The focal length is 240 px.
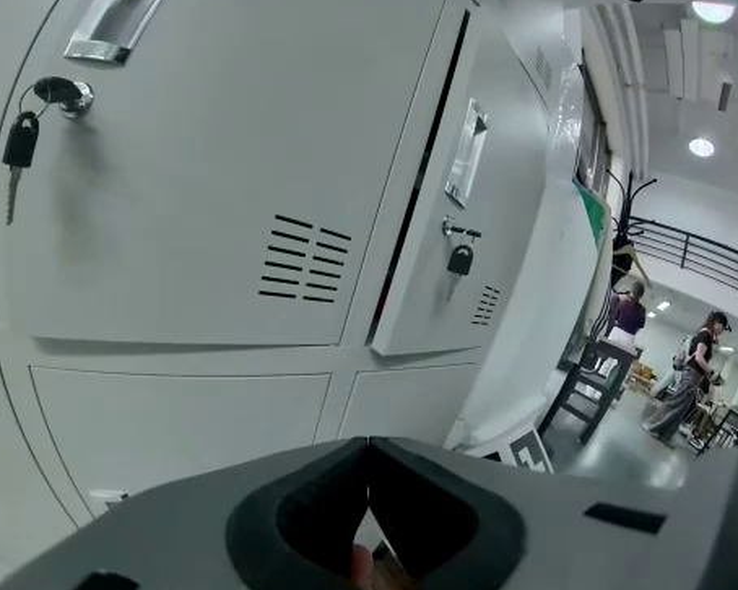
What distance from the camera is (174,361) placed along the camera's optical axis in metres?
0.150

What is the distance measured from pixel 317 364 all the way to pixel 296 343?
0.034 meters

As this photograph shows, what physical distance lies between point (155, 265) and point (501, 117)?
1.246 ft

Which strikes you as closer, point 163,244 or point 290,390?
point 163,244

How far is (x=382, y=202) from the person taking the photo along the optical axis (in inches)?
8.30

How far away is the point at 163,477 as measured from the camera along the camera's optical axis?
0.157 metres

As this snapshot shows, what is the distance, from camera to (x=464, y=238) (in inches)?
10.18

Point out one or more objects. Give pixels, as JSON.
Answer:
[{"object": "key", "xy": [15, 155]}]

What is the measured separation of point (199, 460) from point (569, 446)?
2136 mm

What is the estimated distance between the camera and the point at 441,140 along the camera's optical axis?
0.210m

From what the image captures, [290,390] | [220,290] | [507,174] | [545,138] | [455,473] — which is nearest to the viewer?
[455,473]

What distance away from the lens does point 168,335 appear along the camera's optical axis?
138mm

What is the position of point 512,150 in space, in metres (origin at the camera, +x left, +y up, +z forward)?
(-0.192, 0.198, 0.282)

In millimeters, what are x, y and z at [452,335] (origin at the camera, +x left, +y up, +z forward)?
(-112, -53, 315)

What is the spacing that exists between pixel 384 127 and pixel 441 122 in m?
0.066

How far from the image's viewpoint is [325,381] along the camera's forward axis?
23.5 cm

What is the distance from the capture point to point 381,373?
275mm

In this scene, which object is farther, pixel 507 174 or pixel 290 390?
pixel 507 174
